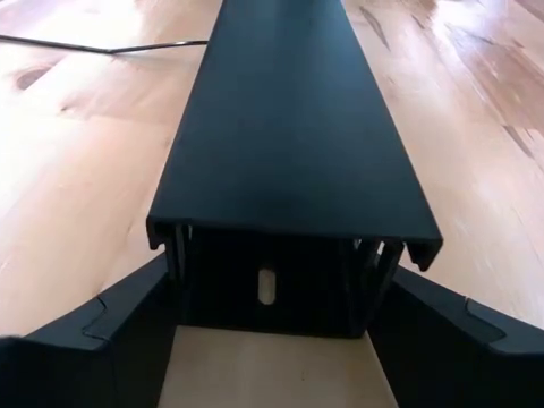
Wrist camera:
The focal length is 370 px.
Report the depth value at point x=8, y=42. 22.3 cm
What's the distance between point x=240, y=204 and point x=393, y=32? 27.8 cm
What is the depth value of point x=409, y=45? 27.9 cm
Tell which is farther away: point x=475, y=201 or point x=240, y=204. Point x=475, y=201
Say how far point x=409, y=45 is from point x=443, y=296. 24.9 cm
Which is further into the scene, point x=443, y=296 or point x=351, y=19? Point x=351, y=19
How far does the camera sit from point x=393, y=32? 29.7 cm
